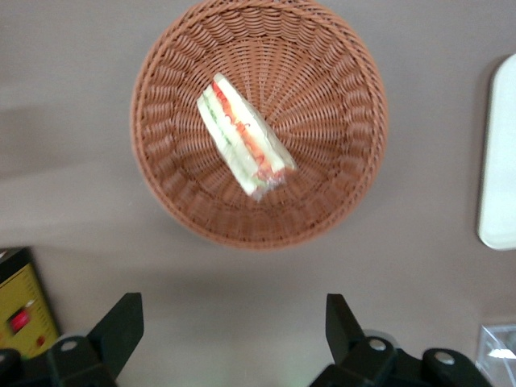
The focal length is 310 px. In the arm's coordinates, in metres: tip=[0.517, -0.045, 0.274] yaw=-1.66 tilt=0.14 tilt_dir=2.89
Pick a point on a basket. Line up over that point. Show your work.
Basket: pixel (293, 56)
Where the gripper would land: (254, 175)
Error right in the image ≈ 0.048 m
Error up in the image ≈ 0.147 m
Image right, in the arm's axes = (cos(yaw), sin(yaw)) = (cos(-1.66), sin(-1.66)) = (-0.089, -0.996)
Image up, in the arm's axes = (-sin(yaw), cos(yaw)) = (0.996, -0.089)
Move = error right * image right + error up * image up = 0.048 * (-0.089, -0.996) + 0.147 * (0.996, -0.089) = (0.142, -0.061) m
New position = tip + move = (0.517, -0.045) + (0.142, -0.061) = (0.659, -0.106) m
Distance to move = sqrt(0.142^2 + (-0.061)^2) = 0.155 m
Lined up already (within 0.02 m)? 0.155 >= 0.02, so no
